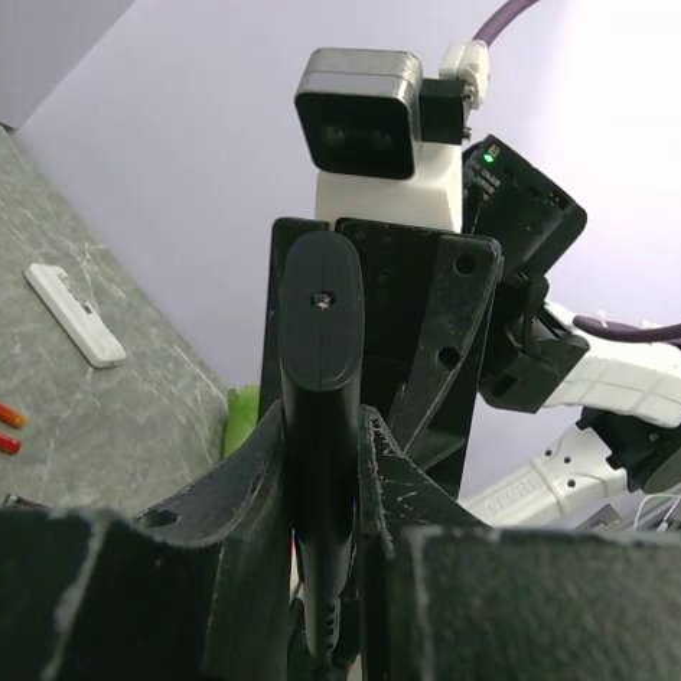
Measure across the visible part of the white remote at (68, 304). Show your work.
True span ≈ 13.2 cm
Edges: (38, 264), (114, 364)
Span in the image = √((114 − 38)² + (364 − 264)²) = 126 px
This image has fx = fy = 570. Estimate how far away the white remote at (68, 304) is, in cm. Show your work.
Distance from the camera = focal length × true span / span in the image = 570 × 13.2 / 126 = 59.7 cm
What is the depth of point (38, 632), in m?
0.03
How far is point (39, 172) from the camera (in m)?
0.78
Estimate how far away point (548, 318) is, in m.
0.35
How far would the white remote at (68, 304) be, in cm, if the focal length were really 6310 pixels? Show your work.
Distance from the camera = focal length × true span / span in the image = 6310 × 13.2 / 126 = 661.0 cm
